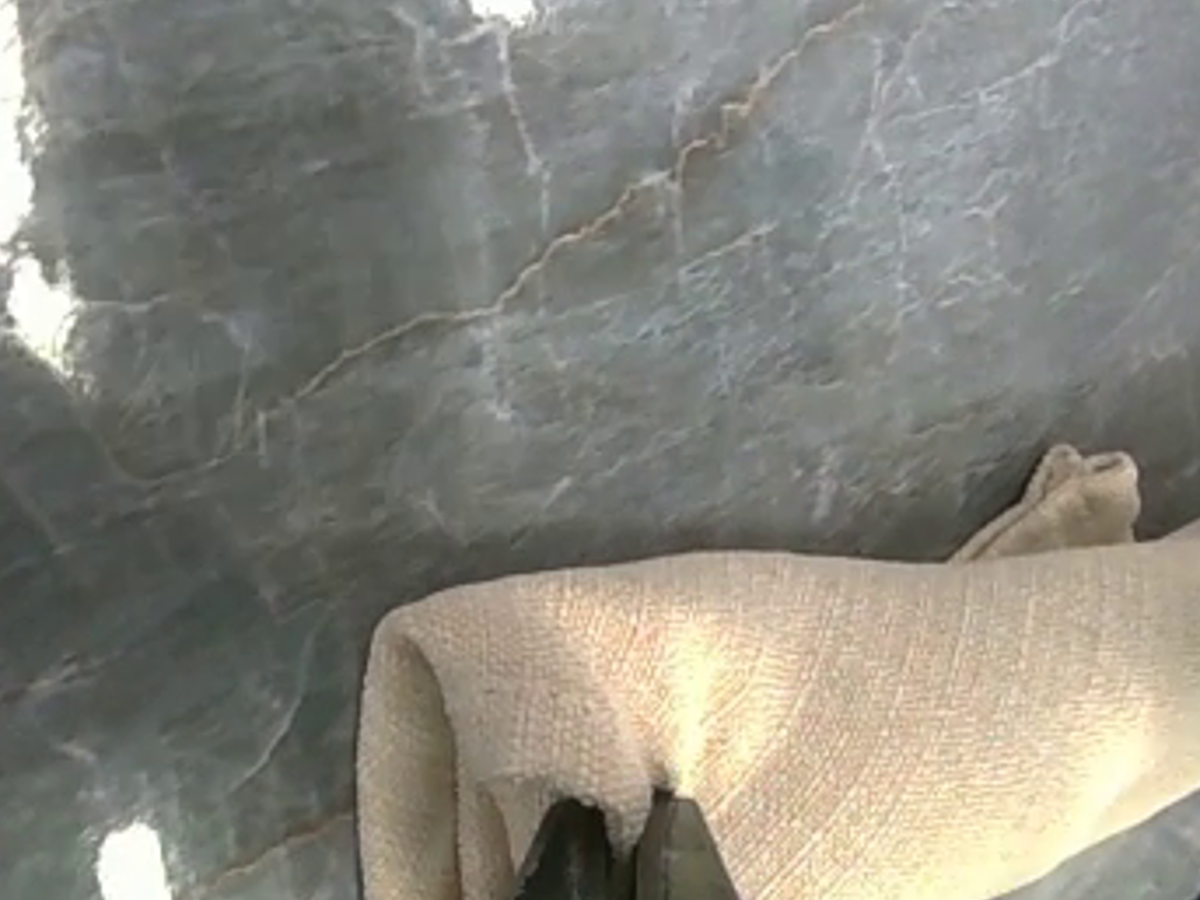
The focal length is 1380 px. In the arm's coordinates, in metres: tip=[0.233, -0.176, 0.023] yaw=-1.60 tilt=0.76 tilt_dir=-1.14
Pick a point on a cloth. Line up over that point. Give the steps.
Cloth: at (897, 740)
Spot straight below the gripper: (517, 745)
Offset right in the image: about 0.037 m
Offset up in the image: about -0.002 m
Image right, in the arm's axes = (cos(yaw), sin(yaw)) = (cos(-1.60), sin(-1.60)) = (-0.029, -1.000)
Image up, in the arm's axes = (-sin(yaw), cos(yaw)) = (1.000, -0.029)
Move = offset right * image right + offset up * image up = 0.037 * (-0.029, -1.000) + (-0.002) * (1.000, -0.029) = (-0.003, -0.037) m
Goal = tip + move = (0.233, -0.176) + (-0.003, -0.037) = (0.230, -0.213) m
Length of the move = sqrt((-0.003)^2 + (-0.037)^2) = 0.037 m
Lined up to begin with (within 0.02 m)? 0.037 >= 0.02, so no
